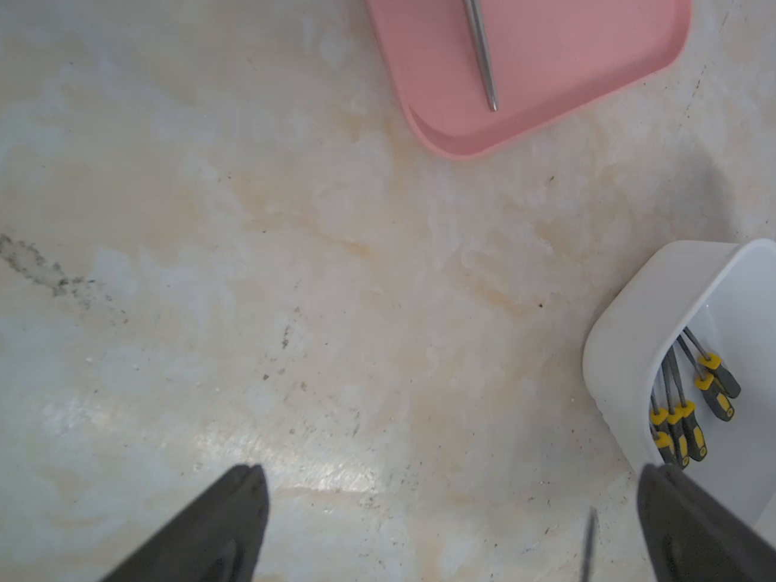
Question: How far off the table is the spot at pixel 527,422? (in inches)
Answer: Its height is 0 inches.

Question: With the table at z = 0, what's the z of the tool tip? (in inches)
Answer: The drop is 5 inches.

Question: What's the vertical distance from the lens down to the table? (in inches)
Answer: It's 8 inches up.

